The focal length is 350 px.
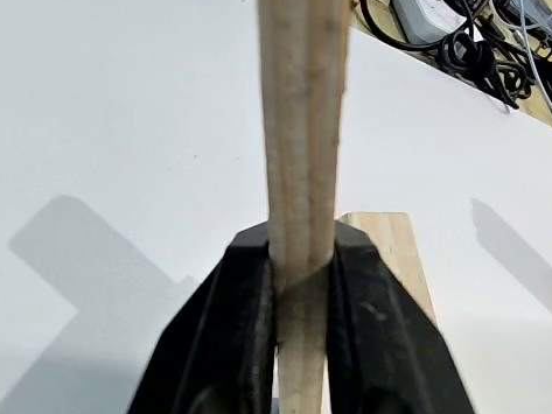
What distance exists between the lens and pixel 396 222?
16.4 cm

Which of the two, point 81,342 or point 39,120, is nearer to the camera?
point 81,342

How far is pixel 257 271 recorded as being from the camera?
71 mm

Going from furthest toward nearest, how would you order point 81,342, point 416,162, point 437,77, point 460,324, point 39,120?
point 437,77 → point 416,162 → point 460,324 → point 39,120 → point 81,342

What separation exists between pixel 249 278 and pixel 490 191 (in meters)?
0.259

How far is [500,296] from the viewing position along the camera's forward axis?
0.203 metres

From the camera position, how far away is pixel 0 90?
0.494 feet

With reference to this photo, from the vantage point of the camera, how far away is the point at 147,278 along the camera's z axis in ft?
0.435

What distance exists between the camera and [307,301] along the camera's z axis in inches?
2.87

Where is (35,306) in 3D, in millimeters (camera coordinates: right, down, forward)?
(-74, 31, 115)

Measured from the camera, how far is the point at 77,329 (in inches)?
4.56

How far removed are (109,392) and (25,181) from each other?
0.080 metres

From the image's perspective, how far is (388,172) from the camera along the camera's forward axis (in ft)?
0.732

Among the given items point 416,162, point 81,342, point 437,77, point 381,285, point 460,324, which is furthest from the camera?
point 437,77

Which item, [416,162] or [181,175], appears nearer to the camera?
[181,175]

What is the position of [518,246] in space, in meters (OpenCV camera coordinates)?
(0.172, 0.028, 0.238)

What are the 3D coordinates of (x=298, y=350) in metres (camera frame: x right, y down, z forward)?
(0.005, 0.034, 0.082)

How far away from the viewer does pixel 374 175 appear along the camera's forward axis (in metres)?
0.215

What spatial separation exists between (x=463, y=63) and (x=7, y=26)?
0.360 meters

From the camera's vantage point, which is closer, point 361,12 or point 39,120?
point 39,120

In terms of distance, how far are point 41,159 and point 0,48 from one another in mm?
60

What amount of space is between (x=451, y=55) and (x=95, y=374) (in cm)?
38.2

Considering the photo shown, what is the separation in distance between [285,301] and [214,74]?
0.549 feet
